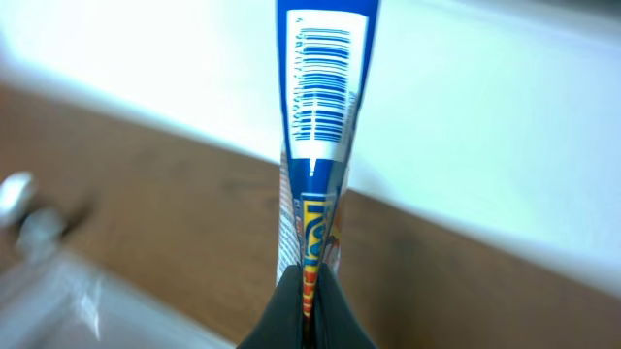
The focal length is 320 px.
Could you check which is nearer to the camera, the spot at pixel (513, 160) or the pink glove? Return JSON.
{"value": null}
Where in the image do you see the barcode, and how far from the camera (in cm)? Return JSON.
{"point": [320, 115], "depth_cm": 8.5}
